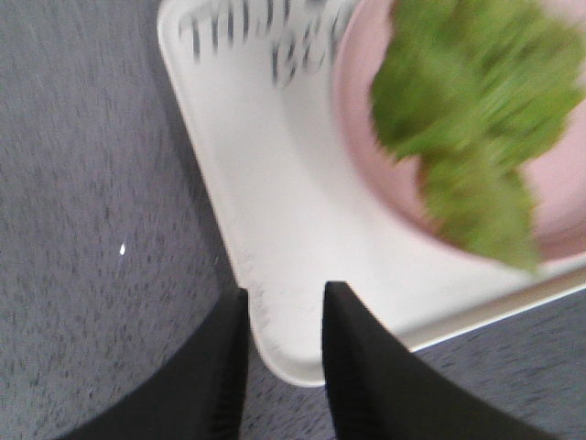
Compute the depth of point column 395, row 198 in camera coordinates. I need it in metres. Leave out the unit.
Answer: 0.267
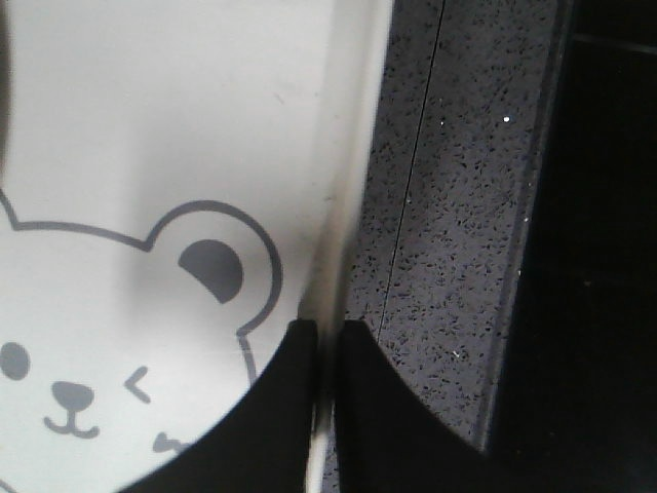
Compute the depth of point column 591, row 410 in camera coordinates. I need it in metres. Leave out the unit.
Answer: 0.240
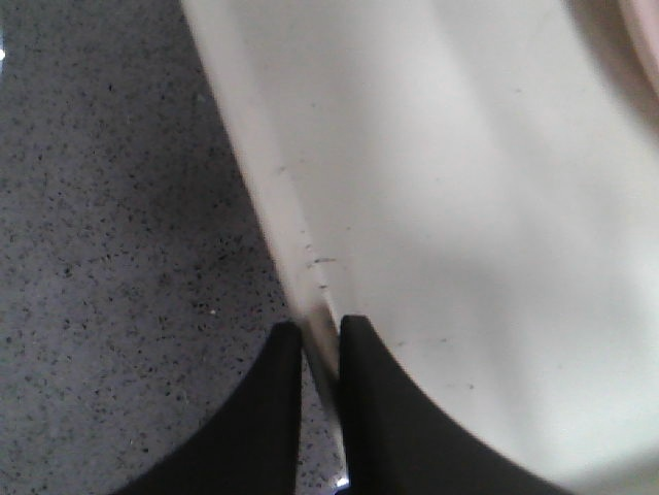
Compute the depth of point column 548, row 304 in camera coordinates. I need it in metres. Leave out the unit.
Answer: 0.142
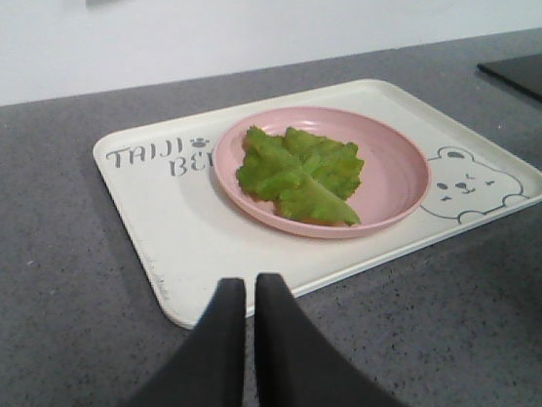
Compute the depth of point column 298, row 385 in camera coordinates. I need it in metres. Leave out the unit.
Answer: 0.072
